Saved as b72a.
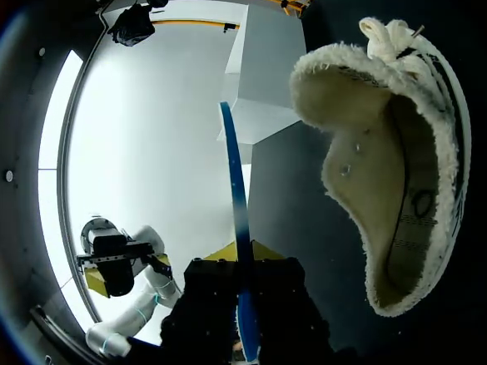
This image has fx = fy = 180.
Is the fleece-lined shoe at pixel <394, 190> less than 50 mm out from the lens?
No.
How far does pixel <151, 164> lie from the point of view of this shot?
1301 mm.
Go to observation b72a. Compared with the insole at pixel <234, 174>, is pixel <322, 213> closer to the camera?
No.
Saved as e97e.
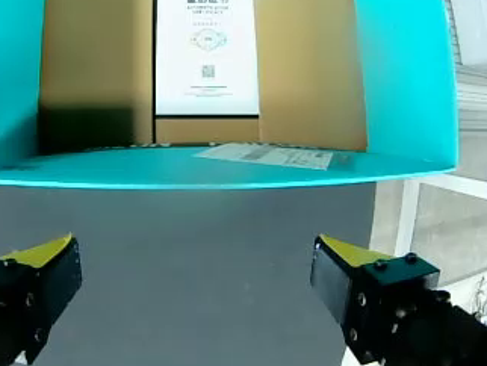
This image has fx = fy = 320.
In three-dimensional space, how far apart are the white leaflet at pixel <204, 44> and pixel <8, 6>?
217 mm.
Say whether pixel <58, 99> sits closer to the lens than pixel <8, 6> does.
No.
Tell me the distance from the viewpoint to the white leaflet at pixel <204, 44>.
325 mm.
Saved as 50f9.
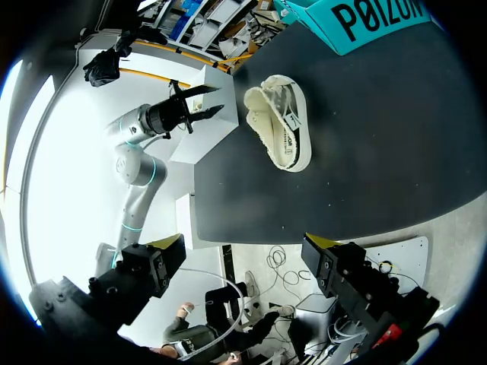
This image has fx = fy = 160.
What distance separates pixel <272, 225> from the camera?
377 mm.
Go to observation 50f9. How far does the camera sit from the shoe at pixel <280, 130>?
340 mm.
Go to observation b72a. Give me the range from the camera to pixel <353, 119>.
92 mm.
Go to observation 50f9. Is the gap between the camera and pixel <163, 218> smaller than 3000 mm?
Yes.
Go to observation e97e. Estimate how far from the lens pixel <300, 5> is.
329 mm.
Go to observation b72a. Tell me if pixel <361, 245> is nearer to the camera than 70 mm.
No.
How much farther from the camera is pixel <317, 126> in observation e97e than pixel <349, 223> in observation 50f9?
120 mm.
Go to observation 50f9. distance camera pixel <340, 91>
254 mm.
